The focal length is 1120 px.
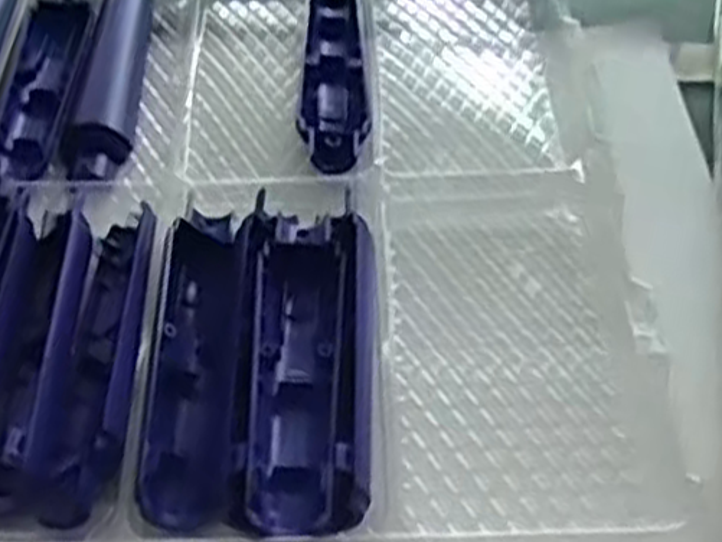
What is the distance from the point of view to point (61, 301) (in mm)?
492

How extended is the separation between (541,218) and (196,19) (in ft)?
0.903

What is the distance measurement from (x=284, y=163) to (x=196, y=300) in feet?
0.335

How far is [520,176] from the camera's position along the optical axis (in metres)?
0.572

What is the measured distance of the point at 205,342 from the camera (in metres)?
0.499

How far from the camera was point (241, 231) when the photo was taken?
52.7cm

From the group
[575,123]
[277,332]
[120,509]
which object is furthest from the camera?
[575,123]

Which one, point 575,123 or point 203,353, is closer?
point 203,353

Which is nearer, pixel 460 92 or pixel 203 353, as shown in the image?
pixel 203 353

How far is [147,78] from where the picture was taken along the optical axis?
0.661 m

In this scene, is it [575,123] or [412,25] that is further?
[412,25]

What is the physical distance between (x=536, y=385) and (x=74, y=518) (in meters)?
0.198

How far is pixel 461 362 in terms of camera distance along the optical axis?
0.493 m

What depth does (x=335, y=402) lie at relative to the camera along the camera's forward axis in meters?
0.442

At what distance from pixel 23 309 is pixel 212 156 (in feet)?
0.513

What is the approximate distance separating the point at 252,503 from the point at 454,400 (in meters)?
0.107

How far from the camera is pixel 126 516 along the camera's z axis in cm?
42.9

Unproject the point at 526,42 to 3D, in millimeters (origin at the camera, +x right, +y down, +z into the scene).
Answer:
(100, -138, 677)

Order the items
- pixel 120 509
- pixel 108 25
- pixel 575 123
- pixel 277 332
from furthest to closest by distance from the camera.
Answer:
pixel 108 25
pixel 575 123
pixel 277 332
pixel 120 509

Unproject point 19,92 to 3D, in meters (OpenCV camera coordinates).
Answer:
(-0.196, -0.102, 0.635)

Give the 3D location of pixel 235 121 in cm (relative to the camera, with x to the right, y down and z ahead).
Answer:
(-7.1, -8.4, 62.8)

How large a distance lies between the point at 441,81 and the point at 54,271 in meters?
0.264

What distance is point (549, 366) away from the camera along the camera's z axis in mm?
487
